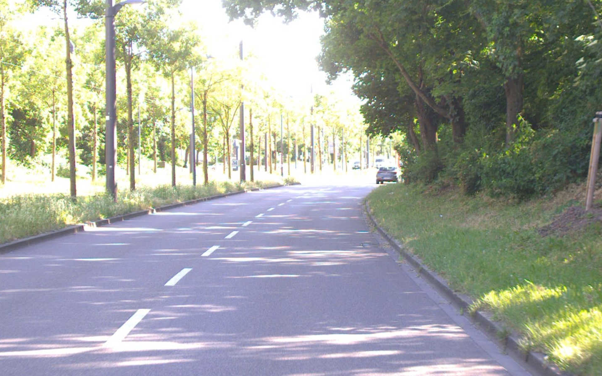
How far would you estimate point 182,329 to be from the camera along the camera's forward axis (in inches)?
519

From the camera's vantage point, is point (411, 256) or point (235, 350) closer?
point (235, 350)

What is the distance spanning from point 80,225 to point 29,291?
14.0m

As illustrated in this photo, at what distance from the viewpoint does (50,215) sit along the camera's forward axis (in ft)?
94.5

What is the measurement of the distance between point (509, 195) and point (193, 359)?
16.2 meters

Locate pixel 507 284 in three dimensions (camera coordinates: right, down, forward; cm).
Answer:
(218, 102, 1516)

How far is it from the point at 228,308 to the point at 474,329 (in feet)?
9.56

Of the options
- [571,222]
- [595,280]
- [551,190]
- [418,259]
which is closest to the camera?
[595,280]

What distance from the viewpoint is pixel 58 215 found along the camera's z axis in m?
29.0

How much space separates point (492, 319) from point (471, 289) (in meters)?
2.57

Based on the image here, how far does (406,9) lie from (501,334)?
17782 millimetres

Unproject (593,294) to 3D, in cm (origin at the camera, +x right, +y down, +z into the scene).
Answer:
(256, 93, 1256)

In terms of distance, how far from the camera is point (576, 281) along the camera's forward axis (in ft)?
47.3

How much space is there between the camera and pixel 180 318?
14.1m

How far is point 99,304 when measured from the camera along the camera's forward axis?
15399 millimetres

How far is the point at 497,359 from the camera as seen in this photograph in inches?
447

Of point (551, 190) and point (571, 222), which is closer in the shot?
point (571, 222)

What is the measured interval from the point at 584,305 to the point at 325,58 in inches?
2111

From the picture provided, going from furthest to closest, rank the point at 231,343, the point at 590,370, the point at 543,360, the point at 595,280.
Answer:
the point at 595,280
the point at 231,343
the point at 543,360
the point at 590,370

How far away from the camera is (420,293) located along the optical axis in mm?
17090

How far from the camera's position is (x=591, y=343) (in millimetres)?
10253

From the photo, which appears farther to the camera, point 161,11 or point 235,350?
point 161,11

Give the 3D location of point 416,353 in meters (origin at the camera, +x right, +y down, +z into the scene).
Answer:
(0.94, 1.33, 11.59)
